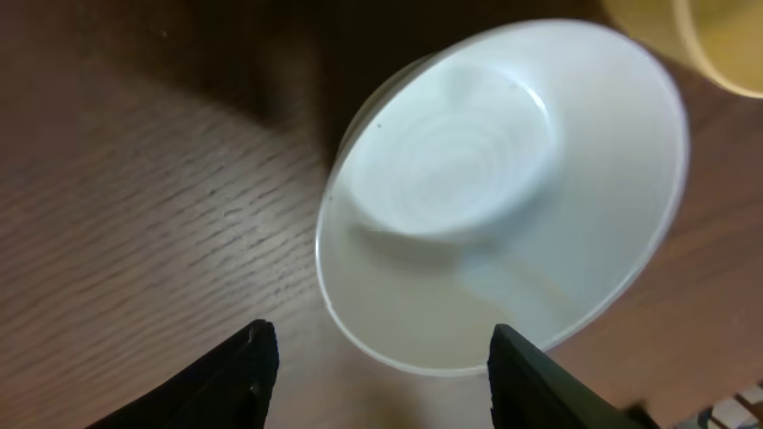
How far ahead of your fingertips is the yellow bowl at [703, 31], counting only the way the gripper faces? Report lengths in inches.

3.6 in.

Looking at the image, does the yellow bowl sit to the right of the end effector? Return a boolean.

True

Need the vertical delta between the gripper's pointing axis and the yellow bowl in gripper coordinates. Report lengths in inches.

Up 2.9 in.

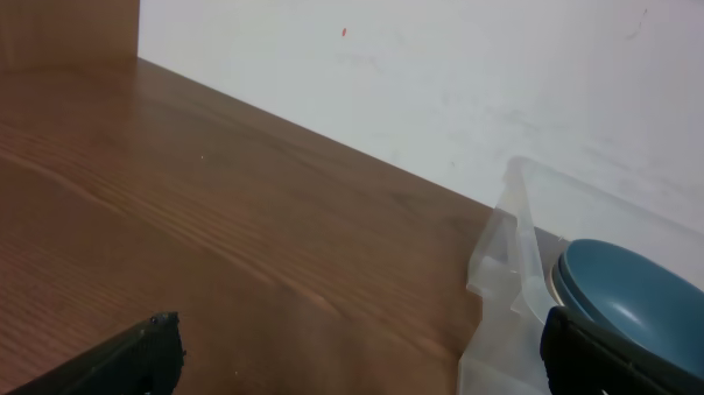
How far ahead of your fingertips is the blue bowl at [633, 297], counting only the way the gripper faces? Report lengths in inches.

8.8 in.

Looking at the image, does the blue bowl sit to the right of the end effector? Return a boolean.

True

